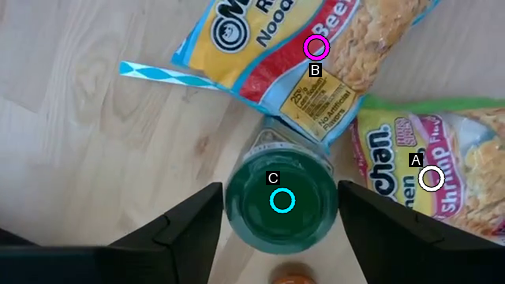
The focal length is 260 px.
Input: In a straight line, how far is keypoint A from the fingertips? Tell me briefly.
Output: It measures 0.100 m.
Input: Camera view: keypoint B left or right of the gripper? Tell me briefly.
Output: From what I can see, right.
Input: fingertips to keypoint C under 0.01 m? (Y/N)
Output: N
